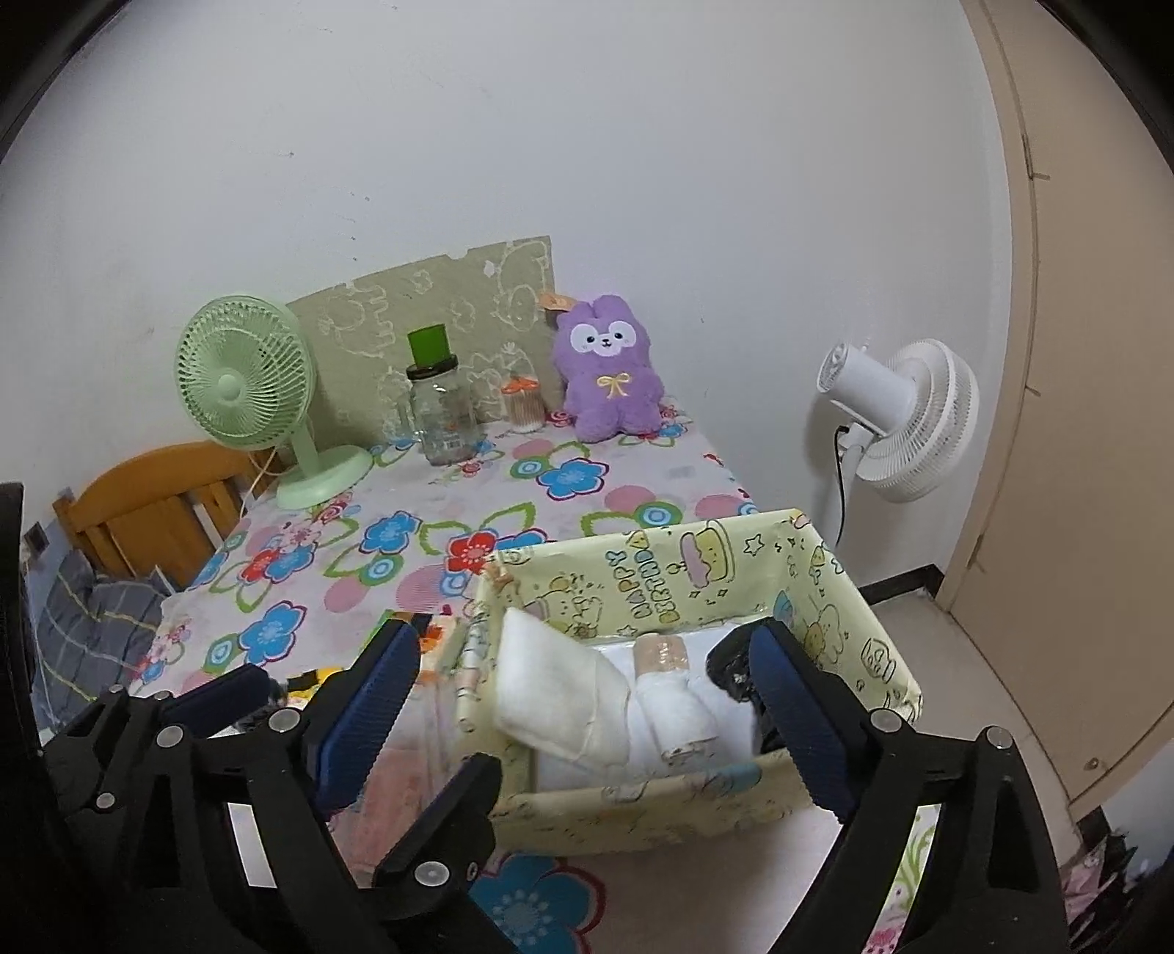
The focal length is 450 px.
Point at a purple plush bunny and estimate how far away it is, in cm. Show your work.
Position in the image: (601, 343)
Opposite edges: (565, 378), (648, 359)
Apparent size = √((648 - 565)² + (378 - 359)²) = 85 px
Real size ≈ 11.9 cm
Depth = focal length × real size / apparent size = 450 × 11.9 / 85 = 63.0 cm
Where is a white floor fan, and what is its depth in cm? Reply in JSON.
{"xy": [915, 405], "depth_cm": 56.0}
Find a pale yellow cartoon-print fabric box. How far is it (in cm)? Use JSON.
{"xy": [682, 577], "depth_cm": 27.5}
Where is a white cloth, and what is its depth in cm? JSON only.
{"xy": [560, 700], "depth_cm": 21.0}
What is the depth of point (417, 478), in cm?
59.6
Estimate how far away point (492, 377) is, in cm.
70.6
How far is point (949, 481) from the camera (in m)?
0.927
